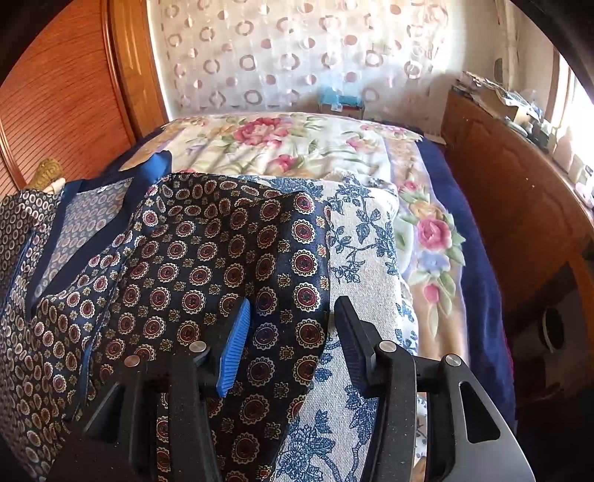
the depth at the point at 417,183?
I'd say 0.670 metres.
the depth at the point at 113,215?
I'd say 0.197 metres.
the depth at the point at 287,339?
I'd say 0.112 metres.
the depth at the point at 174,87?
I'd say 1.553 metres.
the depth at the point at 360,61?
I'd say 1.228 metres.
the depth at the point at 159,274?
I'd say 0.144 metres.
